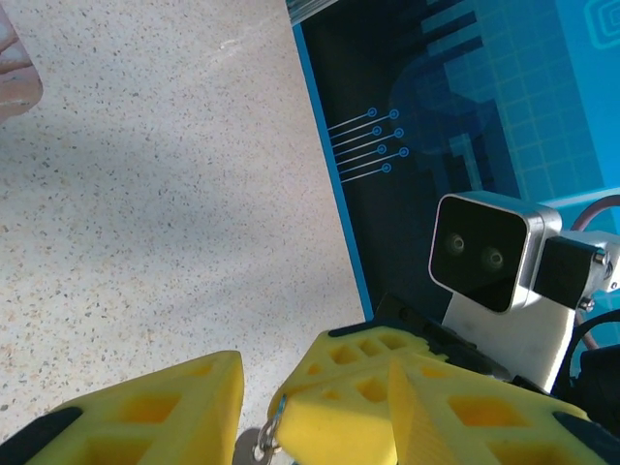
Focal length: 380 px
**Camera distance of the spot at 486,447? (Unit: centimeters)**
About 5.5 cm

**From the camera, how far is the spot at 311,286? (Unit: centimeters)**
About 55.7 cm

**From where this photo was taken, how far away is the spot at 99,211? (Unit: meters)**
About 0.300 m

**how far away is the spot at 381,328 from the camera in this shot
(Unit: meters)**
About 0.155 m

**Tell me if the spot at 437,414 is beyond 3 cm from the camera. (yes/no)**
Yes

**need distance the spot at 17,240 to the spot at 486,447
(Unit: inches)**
About 11.5 in

